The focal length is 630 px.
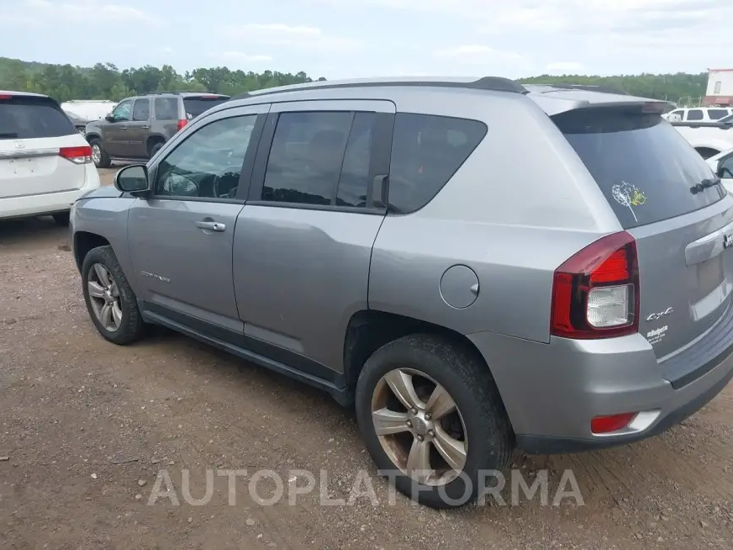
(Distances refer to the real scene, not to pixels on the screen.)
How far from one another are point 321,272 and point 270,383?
1394 millimetres

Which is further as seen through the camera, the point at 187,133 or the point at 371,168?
the point at 187,133

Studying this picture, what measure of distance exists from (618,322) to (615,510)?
1.05 metres

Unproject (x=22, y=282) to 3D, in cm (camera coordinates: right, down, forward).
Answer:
(-348, 8, 633)

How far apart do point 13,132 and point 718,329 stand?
294 inches

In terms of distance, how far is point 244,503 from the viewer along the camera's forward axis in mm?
2889

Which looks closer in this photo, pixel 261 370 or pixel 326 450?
pixel 326 450

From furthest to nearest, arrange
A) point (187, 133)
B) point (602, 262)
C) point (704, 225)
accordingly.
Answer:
point (187, 133) → point (704, 225) → point (602, 262)

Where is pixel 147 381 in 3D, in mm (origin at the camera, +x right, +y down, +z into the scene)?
(-1440, 699, 4117)

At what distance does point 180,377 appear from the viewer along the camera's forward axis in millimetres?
4176

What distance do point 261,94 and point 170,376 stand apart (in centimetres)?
194

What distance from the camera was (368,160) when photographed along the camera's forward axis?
292 centimetres

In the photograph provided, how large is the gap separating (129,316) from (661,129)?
11.7 ft

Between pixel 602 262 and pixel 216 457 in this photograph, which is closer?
pixel 602 262

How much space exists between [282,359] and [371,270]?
0.94 meters

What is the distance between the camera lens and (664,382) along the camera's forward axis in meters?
2.34

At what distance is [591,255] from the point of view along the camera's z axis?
2.20m

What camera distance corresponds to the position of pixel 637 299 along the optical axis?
7.45ft

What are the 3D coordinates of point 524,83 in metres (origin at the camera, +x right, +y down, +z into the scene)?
(0.71, -0.86, 2.82)

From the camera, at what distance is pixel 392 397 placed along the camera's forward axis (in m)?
2.92

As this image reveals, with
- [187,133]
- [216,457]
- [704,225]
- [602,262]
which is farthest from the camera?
[187,133]

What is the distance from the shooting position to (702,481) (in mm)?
2973

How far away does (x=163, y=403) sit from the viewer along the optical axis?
3824mm
